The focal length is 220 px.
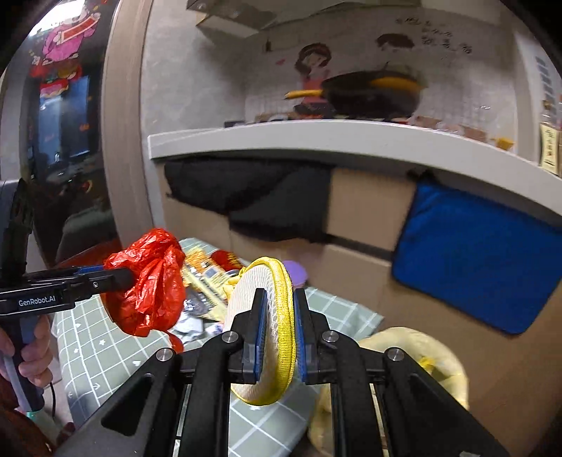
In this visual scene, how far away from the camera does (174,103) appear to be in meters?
0.769

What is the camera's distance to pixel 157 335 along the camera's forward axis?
1.094 ft

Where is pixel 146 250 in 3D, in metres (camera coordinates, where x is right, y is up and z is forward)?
(-0.119, -0.010, 0.167)

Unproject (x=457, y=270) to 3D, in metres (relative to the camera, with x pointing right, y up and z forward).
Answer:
(0.294, -0.053, 0.266)

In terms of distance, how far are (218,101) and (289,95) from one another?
19.20 inches

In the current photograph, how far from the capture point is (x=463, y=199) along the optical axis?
0.766ft

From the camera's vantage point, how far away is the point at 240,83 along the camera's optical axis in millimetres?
1008

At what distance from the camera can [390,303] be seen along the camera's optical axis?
377 mm

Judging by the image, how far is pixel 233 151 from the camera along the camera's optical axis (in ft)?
1.588

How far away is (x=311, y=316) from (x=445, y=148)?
29.4 centimetres

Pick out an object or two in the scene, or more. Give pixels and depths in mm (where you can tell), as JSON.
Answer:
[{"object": "long grey tabletop", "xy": [316, 140], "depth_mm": 335}, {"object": "grey concrete wall", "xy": [182, 88], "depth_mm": 765}, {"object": "yellow handle", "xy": [305, 94], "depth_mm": 641}, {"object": "yellow-rimmed mesh disc", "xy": [270, 316]}]

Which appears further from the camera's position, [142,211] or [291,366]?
[142,211]

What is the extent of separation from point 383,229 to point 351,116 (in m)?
0.376

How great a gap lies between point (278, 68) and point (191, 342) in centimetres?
122.0

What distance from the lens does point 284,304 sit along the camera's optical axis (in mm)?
102

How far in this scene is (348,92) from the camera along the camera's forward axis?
452mm

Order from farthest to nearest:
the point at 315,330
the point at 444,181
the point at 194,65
the point at 194,65
the point at 444,181
the point at 315,330

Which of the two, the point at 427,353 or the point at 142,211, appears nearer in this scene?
the point at 427,353
